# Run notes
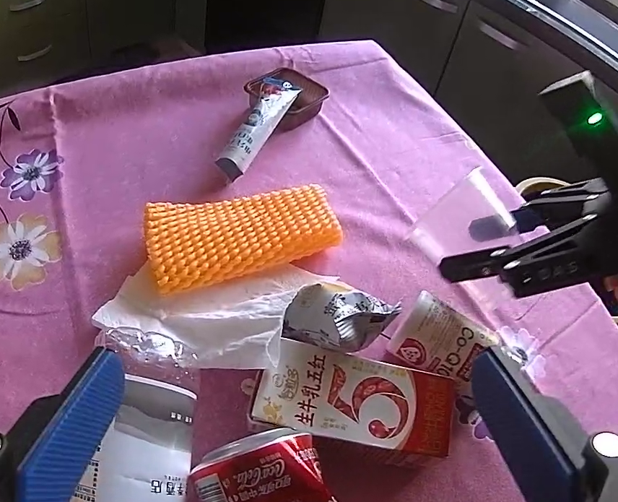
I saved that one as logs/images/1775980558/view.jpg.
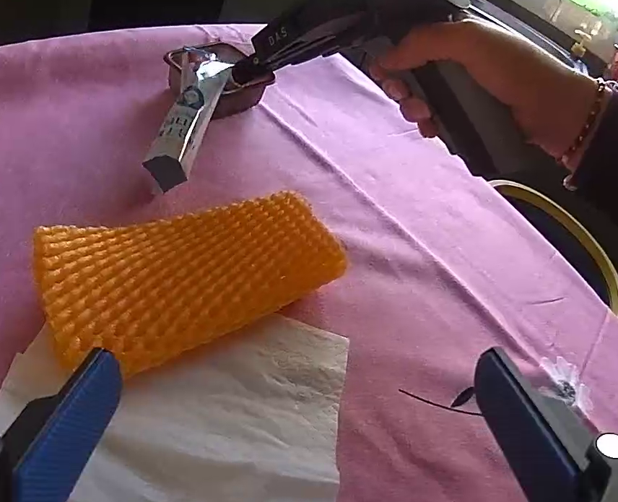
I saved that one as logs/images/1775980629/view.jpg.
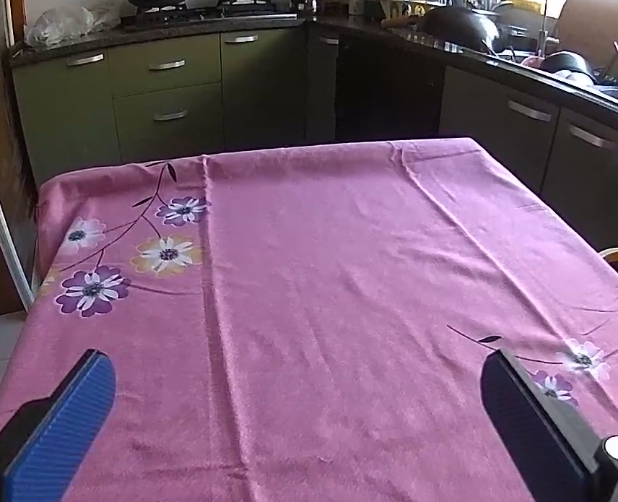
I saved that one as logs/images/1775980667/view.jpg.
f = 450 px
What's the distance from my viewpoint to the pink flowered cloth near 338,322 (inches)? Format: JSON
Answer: {"result_in": 13.8}
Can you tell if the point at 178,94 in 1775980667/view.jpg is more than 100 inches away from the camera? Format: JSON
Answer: {"result": false}
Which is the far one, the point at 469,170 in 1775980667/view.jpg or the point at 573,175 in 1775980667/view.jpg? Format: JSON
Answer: {"result": "point at 573,175 in 1775980667/view.jpg"}
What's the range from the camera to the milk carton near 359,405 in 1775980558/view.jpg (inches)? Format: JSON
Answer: {"result_in": 9.2}
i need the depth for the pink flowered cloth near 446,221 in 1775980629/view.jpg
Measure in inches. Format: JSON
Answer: {"result_in": 12.4}
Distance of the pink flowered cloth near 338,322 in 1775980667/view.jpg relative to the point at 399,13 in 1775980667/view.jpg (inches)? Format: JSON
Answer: {"result_in": 63.0}
